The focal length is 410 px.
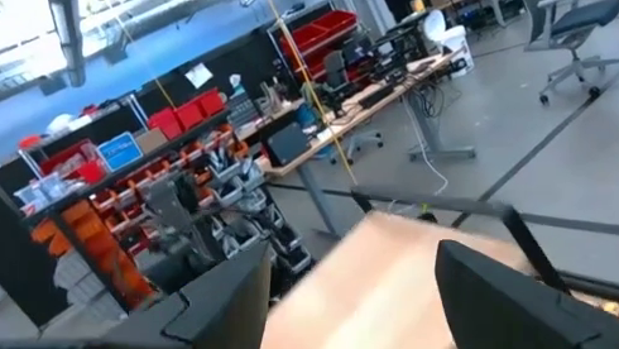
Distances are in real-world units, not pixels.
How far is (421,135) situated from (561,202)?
1.38 m

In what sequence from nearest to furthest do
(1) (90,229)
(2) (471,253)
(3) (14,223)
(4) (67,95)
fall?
1. (2) (471,253)
2. (1) (90,229)
3. (3) (14,223)
4. (4) (67,95)

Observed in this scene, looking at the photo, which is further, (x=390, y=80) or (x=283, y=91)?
(x=283, y=91)

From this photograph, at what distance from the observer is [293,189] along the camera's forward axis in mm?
4421

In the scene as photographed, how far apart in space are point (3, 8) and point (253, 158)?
2643mm

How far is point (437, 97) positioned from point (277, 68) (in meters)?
2.02

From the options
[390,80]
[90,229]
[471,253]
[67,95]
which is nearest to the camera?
[471,253]

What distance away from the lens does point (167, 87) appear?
15.865ft

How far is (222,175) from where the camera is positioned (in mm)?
2318

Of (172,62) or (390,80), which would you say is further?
(172,62)

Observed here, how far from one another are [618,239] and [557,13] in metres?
2.31

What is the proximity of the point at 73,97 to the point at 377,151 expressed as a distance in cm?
340.4

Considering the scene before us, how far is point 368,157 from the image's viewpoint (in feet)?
13.89

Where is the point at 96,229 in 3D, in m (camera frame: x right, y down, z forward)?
(-1.258, 0.326, 2.409)

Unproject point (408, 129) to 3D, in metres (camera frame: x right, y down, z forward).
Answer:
(1.059, -0.476, 4.374)

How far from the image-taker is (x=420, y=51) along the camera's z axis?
3478mm

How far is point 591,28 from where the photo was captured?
299.0cm

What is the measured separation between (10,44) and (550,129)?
4.60 meters

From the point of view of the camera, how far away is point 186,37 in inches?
195.89

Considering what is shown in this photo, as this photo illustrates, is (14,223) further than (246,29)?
No

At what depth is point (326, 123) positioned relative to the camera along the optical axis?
279.8 centimetres

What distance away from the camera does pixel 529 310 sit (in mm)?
66

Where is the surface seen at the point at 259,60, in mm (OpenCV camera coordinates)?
(-628, -1443, 5226)
